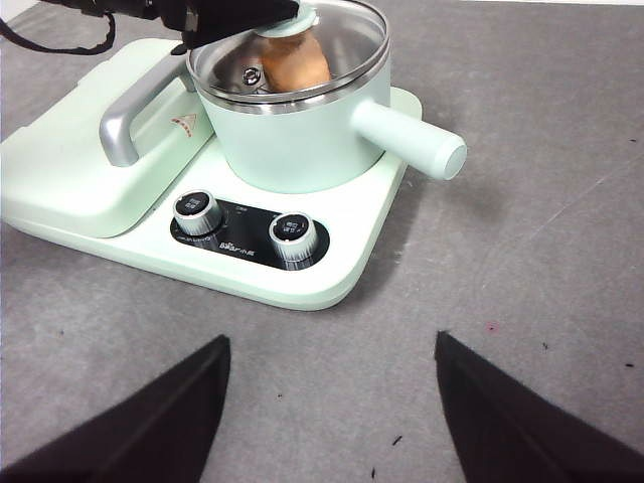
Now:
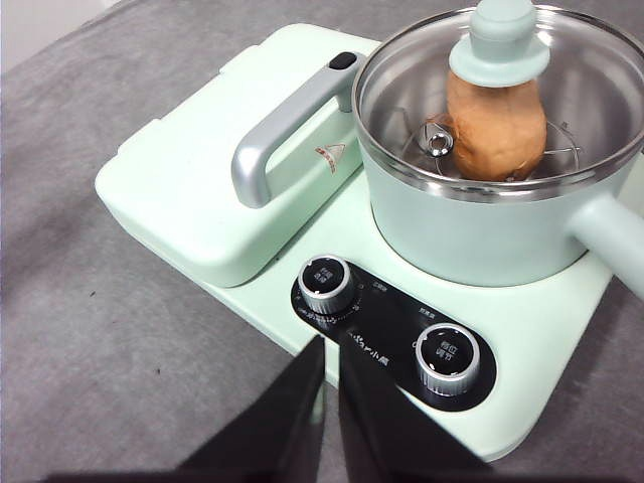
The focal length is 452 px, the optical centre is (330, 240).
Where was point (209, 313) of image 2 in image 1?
[102, 279]
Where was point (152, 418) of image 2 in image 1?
[62, 367]
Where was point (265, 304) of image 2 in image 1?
[149, 240]
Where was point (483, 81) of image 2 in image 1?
[275, 36]
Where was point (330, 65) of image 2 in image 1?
[171, 53]
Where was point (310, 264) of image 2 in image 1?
[180, 199]
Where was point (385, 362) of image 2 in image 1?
[252, 254]
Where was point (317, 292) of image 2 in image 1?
[189, 215]
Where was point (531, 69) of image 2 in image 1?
[306, 22]
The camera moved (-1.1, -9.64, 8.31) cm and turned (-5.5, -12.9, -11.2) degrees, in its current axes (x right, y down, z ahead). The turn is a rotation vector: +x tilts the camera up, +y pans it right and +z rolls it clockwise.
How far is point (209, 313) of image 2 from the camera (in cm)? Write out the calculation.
In image 1: (102, 279)
Lens distortion: small
Corrected for the turn = (102, 279) rotated by (5.5, 12.9, 11.2) degrees = (219, 202)
Parallax in y = 202 - 313 = -111 px
Pixels from centre = 202 - 240 = -38 px
Depth = (focal length * move down - pixels from centre * move ahead) / parallax = (452 * (-9.64) - (-38) * 8.31) / (-111) = (-4357.28 - (-315.78)) / (-111) = -4041.5 / (-111) = 36.4 cm
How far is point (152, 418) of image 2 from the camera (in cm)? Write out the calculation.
In image 1: (62, 367)
Lens distortion: small
Corrected for the turn = (62, 367) rotated by (5.5, 12.9, 11.2) degrees = (175, 273)
Parallax in y = 273 - 418 = -145 px
Pixels from centre = 273 - 240 = 33 px
Depth = (focal length * move down - pixels from centre * move ahead) / parallax = (452 * (-9.64) - 33 * 8.31) / (-145) = (-4357.28 - 274.23) / (-145) = -4631.51 / (-145) = 31.9 cm
